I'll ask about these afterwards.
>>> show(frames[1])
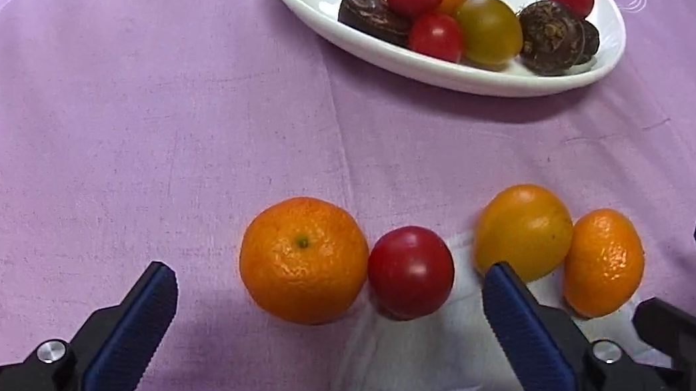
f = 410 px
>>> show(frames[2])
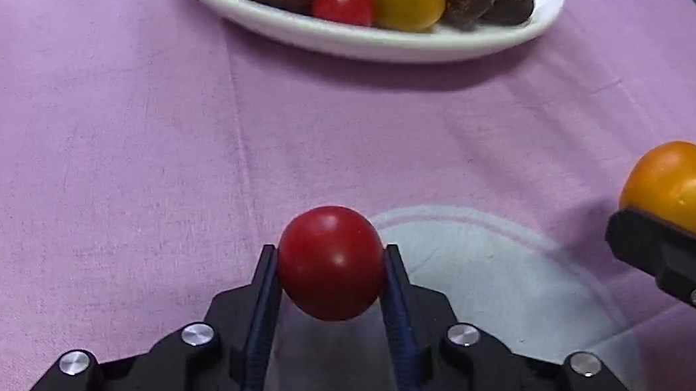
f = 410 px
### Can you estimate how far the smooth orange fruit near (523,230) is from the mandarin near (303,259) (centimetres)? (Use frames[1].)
7.6 cm.

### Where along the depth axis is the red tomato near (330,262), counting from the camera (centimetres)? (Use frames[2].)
10.5 cm.

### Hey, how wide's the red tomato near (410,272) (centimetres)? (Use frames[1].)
3.0 cm.

